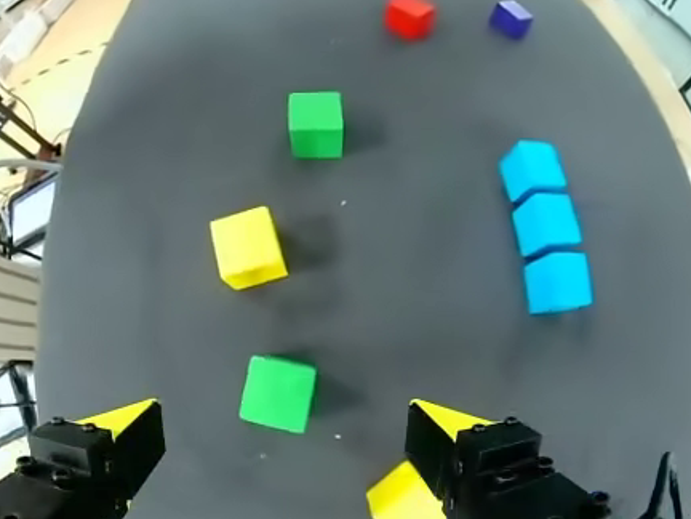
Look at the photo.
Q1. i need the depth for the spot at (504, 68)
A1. 0.238 meters

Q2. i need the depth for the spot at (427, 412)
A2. 0.091 meters

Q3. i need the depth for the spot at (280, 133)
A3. 0.207 meters

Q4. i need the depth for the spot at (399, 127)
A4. 0.212 meters

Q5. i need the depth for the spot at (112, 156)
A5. 0.202 meters

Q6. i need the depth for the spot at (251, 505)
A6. 0.146 meters

